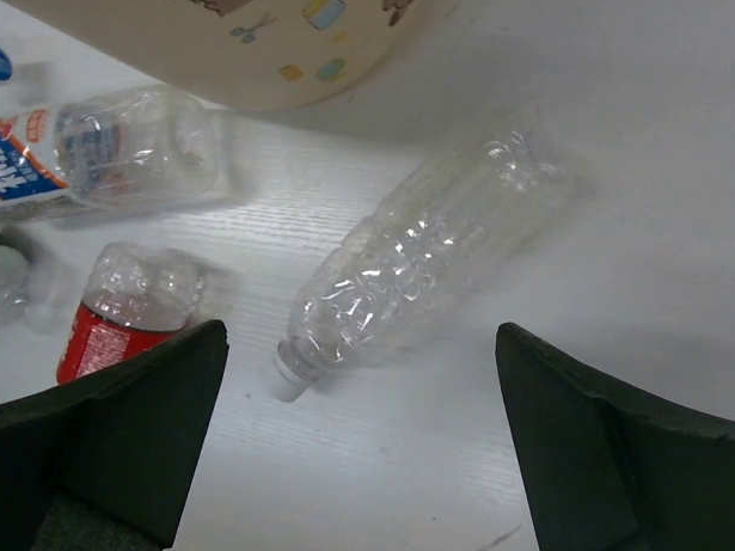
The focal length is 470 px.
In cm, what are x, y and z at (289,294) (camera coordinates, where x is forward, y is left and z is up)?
(31.7, 5.2, -1.3)

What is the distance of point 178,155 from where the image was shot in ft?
0.94

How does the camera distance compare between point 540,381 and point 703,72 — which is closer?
point 540,381

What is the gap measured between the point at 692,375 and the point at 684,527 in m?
0.25

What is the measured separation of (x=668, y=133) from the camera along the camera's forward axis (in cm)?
26.3

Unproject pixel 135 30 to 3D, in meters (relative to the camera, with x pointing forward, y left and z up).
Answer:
(0.178, 0.088, 0.093)

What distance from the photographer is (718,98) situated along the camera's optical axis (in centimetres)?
25.7

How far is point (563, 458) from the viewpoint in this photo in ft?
0.31

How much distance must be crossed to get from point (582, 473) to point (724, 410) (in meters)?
0.24

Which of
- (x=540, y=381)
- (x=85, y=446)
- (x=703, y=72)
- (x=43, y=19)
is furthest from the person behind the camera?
(x=703, y=72)

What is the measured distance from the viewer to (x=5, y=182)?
0.28 metres

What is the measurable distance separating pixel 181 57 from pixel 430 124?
0.490 feet

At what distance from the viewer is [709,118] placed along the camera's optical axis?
0.26 metres

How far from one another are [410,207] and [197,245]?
151 millimetres

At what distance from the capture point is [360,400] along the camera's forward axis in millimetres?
309

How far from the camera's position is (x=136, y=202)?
12.34 inches

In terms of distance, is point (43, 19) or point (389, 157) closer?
point (43, 19)

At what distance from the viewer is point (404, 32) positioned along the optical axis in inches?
11.41

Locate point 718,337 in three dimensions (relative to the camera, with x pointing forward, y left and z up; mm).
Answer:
(261, -201, -35)

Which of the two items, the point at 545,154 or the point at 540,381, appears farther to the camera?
the point at 545,154

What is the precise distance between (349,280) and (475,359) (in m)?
0.09

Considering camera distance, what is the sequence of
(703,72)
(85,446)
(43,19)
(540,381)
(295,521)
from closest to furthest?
(85,446)
(540,381)
(43,19)
(703,72)
(295,521)

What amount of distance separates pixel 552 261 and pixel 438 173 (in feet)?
0.29
